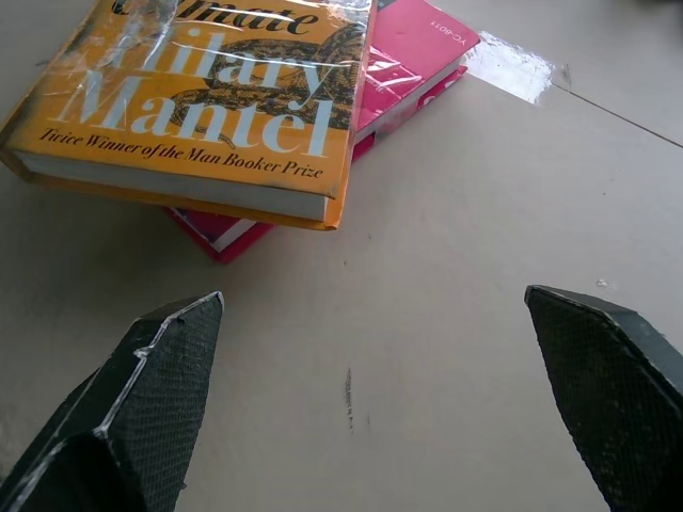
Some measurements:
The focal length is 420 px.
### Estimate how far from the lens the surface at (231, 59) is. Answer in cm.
21

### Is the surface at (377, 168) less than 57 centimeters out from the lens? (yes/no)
Yes

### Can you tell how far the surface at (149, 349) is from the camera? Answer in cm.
7

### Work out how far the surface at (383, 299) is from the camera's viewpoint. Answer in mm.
219

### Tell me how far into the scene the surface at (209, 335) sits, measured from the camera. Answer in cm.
9

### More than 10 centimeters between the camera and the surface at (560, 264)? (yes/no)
Yes

